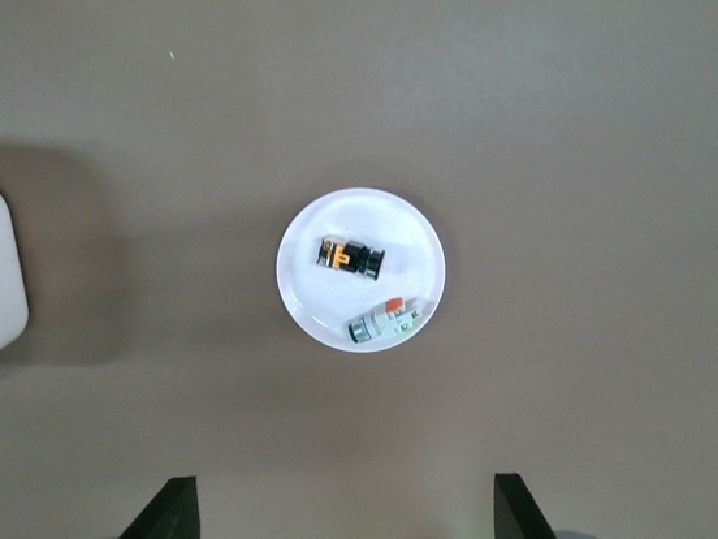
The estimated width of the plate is 7.3 inches.
